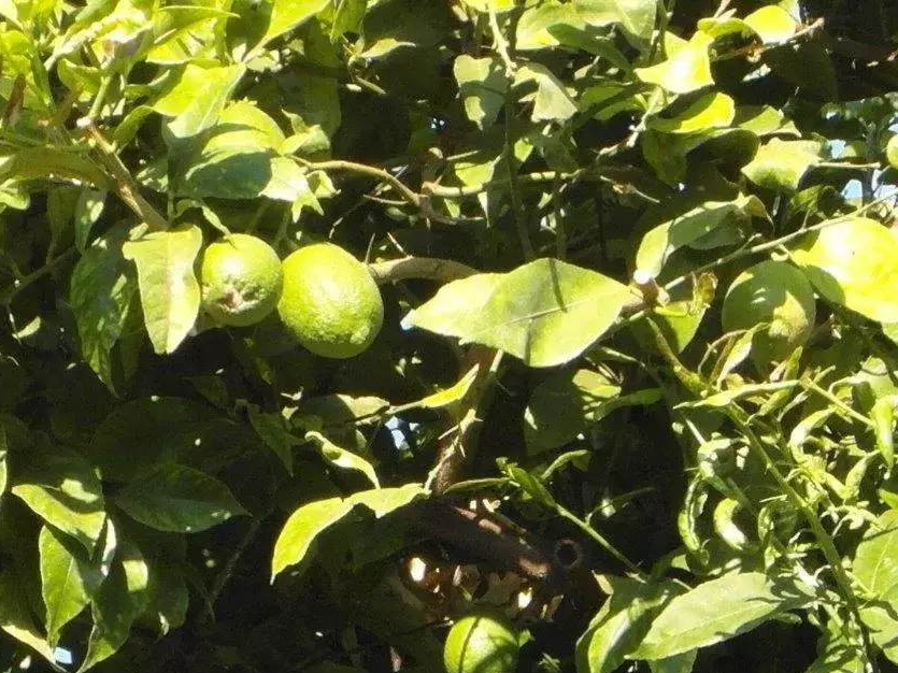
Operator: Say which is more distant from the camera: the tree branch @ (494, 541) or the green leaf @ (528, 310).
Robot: The farther one is the tree branch.
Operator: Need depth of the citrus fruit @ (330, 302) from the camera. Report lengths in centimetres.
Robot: Depth: 113.0 cm.
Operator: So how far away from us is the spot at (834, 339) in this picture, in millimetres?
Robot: 1226 mm, roughly.
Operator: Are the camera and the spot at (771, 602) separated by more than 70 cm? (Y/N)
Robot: Y
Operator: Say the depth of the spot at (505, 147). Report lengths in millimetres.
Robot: 1216 mm or so.
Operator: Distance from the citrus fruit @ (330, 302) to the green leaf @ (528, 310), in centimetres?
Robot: Around 10.7 cm, point to point.
